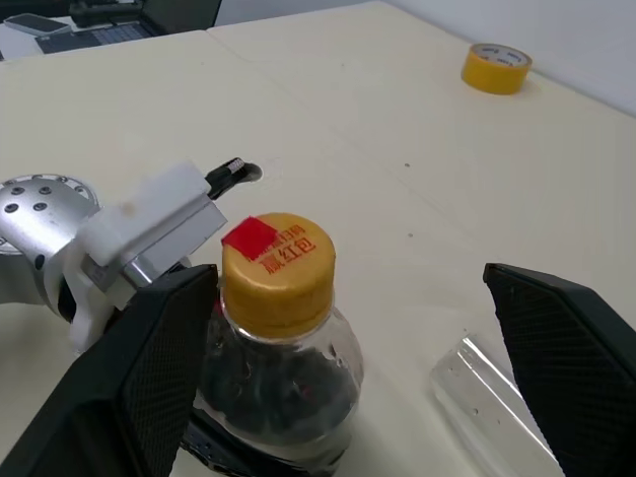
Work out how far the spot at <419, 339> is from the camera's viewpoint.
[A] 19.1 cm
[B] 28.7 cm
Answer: [B] 28.7 cm
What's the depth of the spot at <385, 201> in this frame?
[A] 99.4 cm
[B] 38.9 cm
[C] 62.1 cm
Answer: [B] 38.9 cm
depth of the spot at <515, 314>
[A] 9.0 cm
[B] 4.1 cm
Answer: [A] 9.0 cm
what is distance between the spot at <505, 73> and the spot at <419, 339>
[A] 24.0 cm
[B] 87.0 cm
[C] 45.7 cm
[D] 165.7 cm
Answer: [C] 45.7 cm
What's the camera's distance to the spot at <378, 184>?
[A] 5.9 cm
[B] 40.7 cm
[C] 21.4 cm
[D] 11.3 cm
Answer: [B] 40.7 cm
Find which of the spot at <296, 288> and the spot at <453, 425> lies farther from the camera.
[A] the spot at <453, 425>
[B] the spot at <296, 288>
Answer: [A] the spot at <453, 425>
